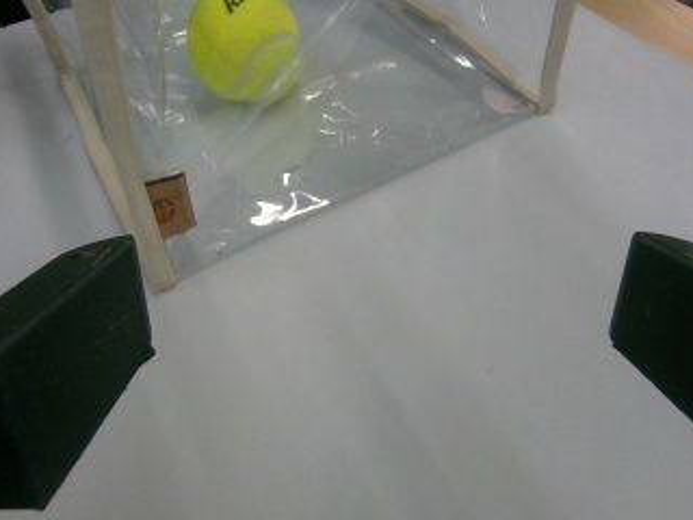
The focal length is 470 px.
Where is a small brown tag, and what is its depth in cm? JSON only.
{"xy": [172, 204], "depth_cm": 20.1}
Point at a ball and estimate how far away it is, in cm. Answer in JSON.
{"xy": [245, 44], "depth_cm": 25.1}
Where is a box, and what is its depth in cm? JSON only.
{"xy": [375, 98], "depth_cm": 29.9}
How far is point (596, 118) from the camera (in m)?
0.283
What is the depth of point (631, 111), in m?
0.284
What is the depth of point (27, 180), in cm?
27.0
